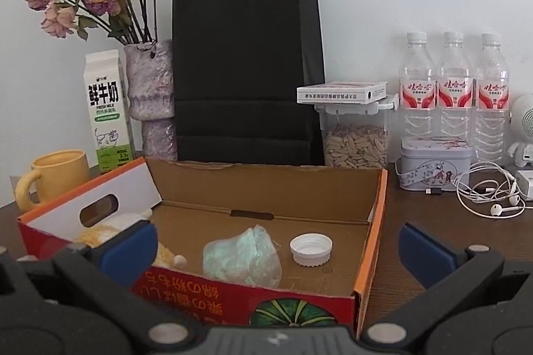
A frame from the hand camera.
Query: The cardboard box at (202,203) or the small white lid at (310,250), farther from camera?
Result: the cardboard box
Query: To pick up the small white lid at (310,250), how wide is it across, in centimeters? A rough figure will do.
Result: around 4 centimeters
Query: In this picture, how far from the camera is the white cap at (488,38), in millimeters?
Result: around 512 millimeters
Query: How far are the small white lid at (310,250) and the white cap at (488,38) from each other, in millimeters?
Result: around 437 millimeters
